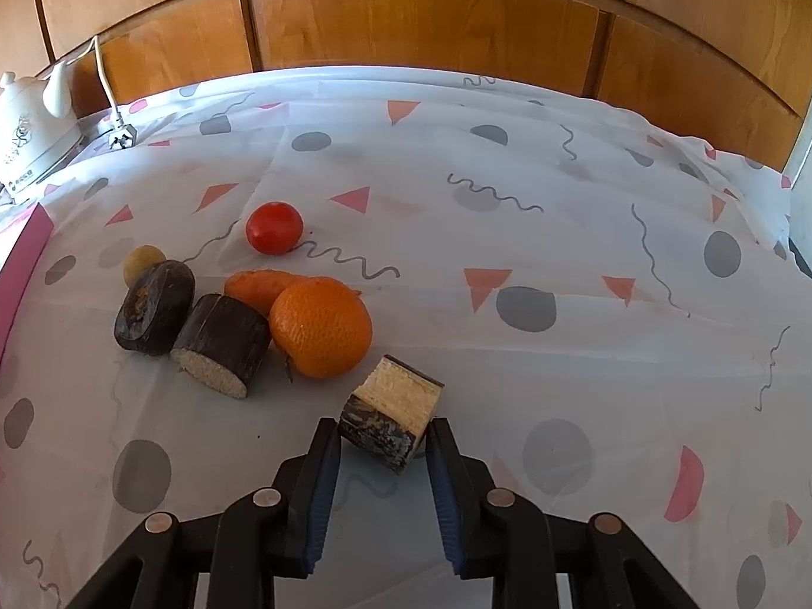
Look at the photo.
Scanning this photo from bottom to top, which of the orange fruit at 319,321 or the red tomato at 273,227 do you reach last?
the red tomato
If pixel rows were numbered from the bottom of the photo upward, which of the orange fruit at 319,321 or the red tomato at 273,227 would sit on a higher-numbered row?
the red tomato
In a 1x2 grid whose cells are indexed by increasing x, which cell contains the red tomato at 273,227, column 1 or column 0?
column 0
